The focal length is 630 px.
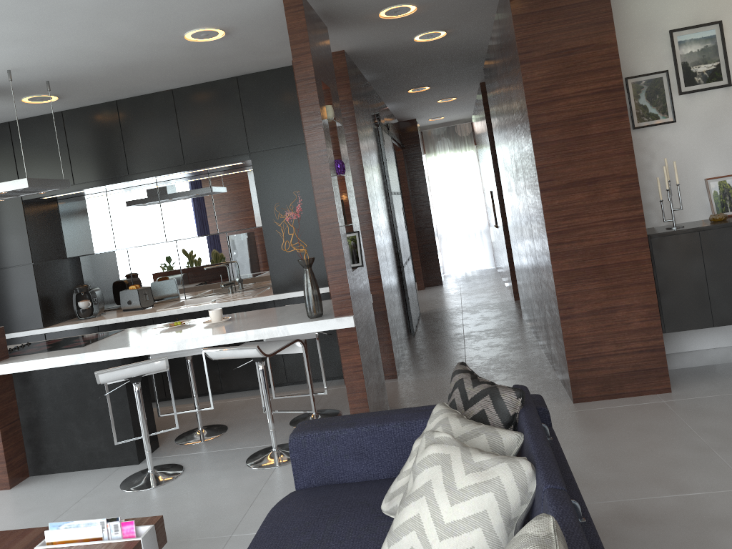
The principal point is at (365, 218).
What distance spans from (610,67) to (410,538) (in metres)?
2.88

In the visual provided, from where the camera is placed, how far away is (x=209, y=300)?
575cm

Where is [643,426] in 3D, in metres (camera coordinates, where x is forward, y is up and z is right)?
(3.23, -1.07, 1.42)

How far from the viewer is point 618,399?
12.0ft

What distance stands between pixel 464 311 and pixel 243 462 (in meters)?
4.00

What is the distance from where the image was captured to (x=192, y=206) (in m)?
5.68

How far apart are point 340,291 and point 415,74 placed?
334 cm

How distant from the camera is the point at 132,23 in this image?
11.5 feet

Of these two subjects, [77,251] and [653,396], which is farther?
[77,251]

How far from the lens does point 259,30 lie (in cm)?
400

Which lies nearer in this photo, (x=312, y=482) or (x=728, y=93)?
(x=312, y=482)

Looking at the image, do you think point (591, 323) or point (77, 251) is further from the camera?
point (77, 251)

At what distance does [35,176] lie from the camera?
5365 millimetres

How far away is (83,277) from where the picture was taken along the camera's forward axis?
6062 millimetres

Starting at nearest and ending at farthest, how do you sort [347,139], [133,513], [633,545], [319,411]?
1. [633,545]
2. [133,513]
3. [319,411]
4. [347,139]

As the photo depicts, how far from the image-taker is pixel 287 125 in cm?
504

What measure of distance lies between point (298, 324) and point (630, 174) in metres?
2.07

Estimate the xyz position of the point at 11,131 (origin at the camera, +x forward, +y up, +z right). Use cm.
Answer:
(538, 73, -302)

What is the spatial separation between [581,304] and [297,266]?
7.51 feet

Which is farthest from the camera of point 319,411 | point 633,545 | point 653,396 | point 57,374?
point 319,411

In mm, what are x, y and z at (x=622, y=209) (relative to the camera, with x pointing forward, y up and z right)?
(3636, 52, 1476)

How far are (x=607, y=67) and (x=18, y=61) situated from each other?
138 inches

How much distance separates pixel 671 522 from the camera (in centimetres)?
233
